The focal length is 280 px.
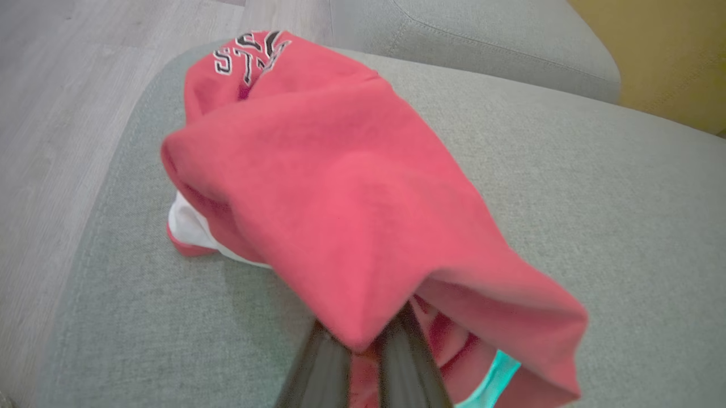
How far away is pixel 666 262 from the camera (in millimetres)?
271

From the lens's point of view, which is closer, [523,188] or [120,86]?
[523,188]

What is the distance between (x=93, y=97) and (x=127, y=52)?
0.187 metres

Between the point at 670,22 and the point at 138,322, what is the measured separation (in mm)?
907

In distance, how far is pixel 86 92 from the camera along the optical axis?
0.630 metres

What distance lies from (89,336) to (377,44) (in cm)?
50.3

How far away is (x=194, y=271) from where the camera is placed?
16.3cm

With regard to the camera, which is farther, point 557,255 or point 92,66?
point 92,66

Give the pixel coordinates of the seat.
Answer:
(568,170)

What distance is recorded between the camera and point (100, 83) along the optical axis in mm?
654

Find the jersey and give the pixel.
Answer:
(340, 187)

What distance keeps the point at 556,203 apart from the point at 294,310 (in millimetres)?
253

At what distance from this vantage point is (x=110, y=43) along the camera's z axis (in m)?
0.732

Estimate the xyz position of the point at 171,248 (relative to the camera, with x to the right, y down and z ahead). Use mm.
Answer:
(-115, 27, 169)

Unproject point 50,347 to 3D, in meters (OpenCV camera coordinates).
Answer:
(-0.169, 0.078, 0.145)

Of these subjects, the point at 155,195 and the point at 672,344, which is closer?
the point at 155,195

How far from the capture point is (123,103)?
0.642 meters

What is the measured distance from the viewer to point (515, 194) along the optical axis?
0.258 metres

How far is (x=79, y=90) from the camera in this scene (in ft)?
2.058
